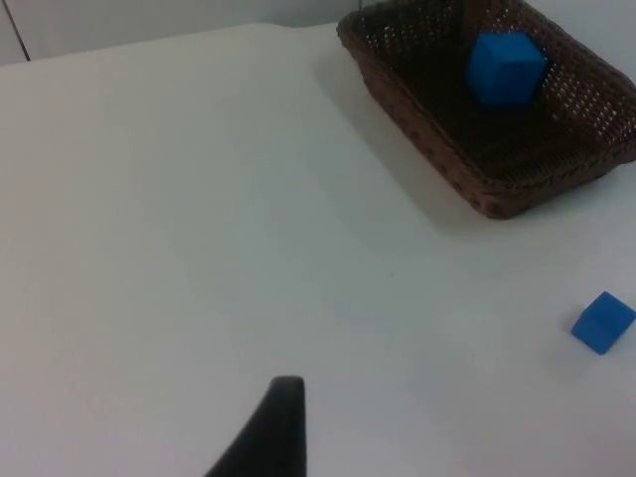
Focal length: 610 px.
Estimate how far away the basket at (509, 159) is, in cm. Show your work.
Real size ~ 18.5 cm
Opposite edges: (420, 151), (557, 25)
Apparent size = sqrt((557 - 420)**2 + (151 - 25)**2) = 186 px
Depth = focal length * real size / apparent size = 610 * 18.5 / 186 = 60.7 cm
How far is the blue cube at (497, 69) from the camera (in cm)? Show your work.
Real size ~ 7.3 cm
Opposite edges: (467, 69), (544, 69)
Apparent size = 544 - 467 = 77 px
Depth = focal length * real size / apparent size = 610 * 7.3 / 77 = 57.8 cm
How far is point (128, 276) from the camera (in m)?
0.490
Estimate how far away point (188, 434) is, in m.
0.407
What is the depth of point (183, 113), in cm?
62.6
